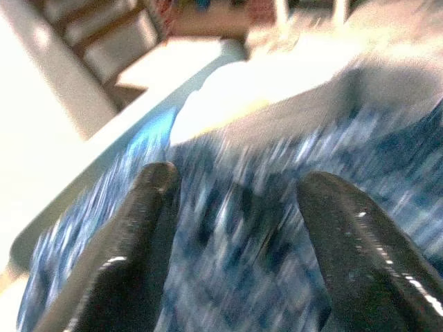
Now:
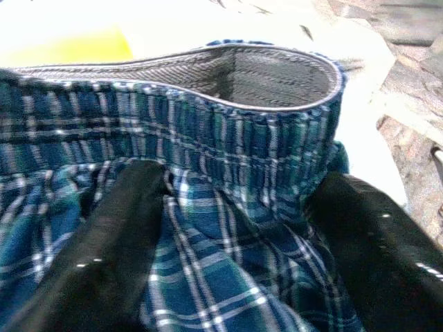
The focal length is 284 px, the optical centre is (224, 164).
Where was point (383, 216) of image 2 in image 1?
on the gripper
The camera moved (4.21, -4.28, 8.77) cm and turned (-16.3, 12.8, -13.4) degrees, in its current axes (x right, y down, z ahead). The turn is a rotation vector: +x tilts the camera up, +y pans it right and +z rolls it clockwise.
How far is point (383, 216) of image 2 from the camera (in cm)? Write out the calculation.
In image 1: it moves with the camera, so can't triangulate
Depth by eye ≈ 6.6 cm
